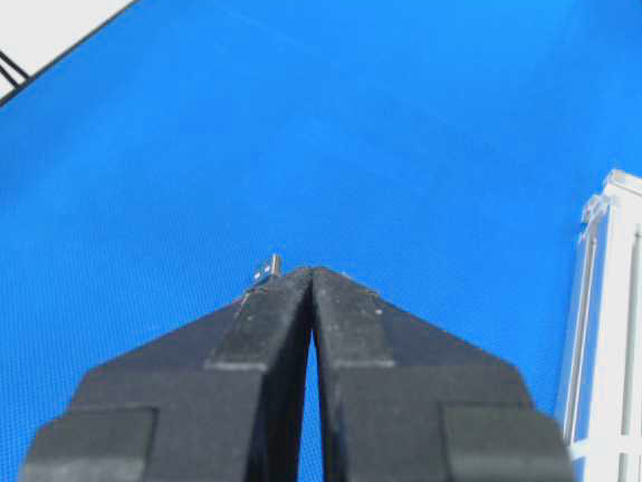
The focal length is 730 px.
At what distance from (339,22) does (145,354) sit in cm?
33.4

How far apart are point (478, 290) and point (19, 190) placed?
0.190m

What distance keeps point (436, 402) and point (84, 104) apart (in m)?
0.281

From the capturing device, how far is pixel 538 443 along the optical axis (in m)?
0.078

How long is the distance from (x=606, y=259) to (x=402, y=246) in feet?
0.273

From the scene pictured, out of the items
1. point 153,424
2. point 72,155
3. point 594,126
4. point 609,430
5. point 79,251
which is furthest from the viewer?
point 594,126

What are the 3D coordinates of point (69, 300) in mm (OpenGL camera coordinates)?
(-90, -21, -259)

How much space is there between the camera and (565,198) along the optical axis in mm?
353

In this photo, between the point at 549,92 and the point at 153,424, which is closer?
the point at 153,424

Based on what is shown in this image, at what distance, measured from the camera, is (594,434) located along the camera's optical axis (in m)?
0.242

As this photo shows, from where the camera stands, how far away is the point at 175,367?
97 mm

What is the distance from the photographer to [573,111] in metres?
0.398

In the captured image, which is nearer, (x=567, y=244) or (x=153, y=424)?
(x=153, y=424)

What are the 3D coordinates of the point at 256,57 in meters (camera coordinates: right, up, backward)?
(-0.033, 0.094, -0.372)

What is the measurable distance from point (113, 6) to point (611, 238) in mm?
275

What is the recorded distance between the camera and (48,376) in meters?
0.238

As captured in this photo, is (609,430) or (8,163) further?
(8,163)

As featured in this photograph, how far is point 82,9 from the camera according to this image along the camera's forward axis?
1.239ft

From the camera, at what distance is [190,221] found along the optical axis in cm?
29.5

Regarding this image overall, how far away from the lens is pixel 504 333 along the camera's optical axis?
29.1 cm

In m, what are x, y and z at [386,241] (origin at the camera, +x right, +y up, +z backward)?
(0.028, 0.000, -0.311)

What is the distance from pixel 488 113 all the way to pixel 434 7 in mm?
90

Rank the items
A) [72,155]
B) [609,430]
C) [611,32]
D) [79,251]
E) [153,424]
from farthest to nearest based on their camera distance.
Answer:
[611,32] → [72,155] → [79,251] → [609,430] → [153,424]
